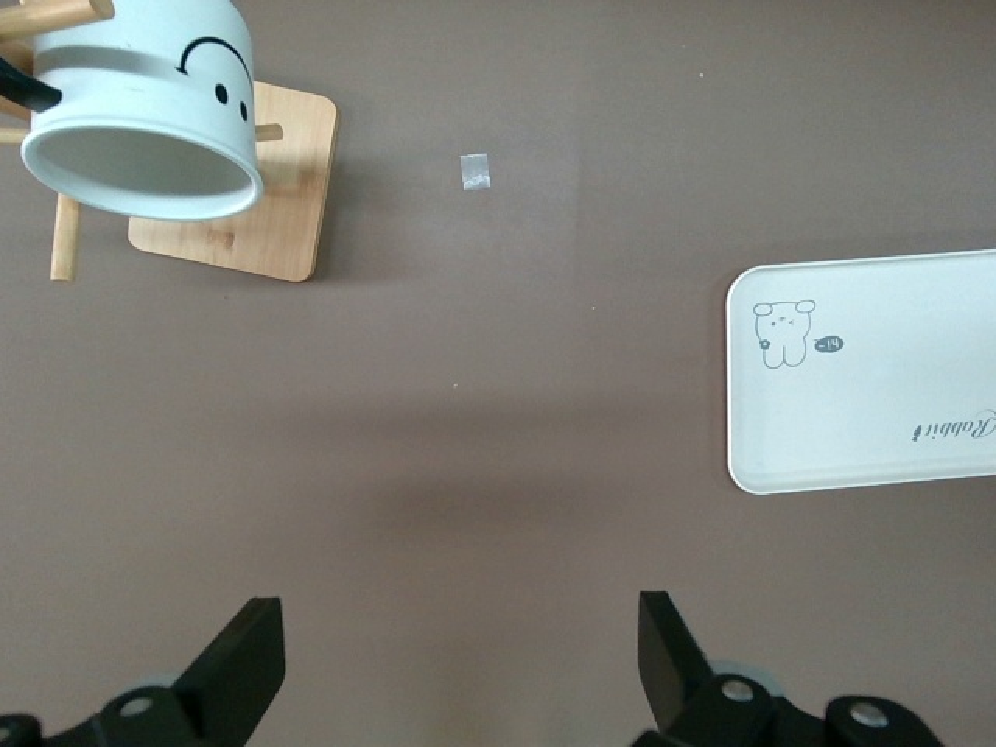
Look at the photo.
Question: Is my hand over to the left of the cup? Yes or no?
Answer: no

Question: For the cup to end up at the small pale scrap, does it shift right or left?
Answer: right

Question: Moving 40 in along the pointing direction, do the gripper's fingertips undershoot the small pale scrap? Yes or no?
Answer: no

